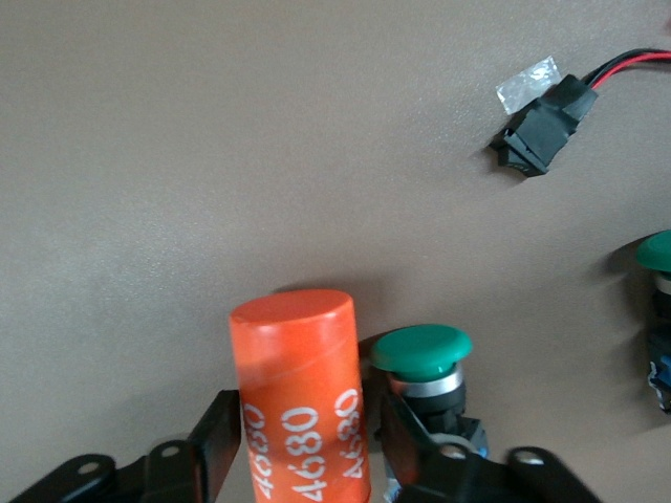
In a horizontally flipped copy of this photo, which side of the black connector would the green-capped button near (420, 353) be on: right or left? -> right
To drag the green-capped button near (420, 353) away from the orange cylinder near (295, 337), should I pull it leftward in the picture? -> no
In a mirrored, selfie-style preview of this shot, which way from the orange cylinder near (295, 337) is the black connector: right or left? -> left
